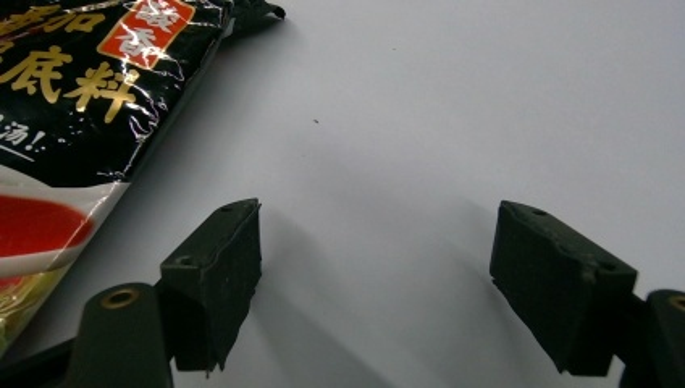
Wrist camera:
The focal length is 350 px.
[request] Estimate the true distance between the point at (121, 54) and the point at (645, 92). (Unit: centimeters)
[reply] 20.3 cm
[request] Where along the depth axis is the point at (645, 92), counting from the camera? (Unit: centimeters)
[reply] 15.0 cm
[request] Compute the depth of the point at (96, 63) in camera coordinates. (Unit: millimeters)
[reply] 103 mm
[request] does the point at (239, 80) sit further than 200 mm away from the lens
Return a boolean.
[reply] false
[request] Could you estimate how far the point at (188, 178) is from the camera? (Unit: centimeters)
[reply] 12.1 cm
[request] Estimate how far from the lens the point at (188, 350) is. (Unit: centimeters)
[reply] 6.1 cm
